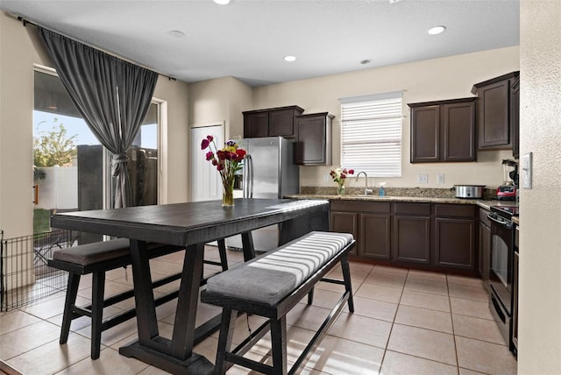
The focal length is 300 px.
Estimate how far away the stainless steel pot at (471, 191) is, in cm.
366.0
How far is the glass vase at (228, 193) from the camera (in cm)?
240.2
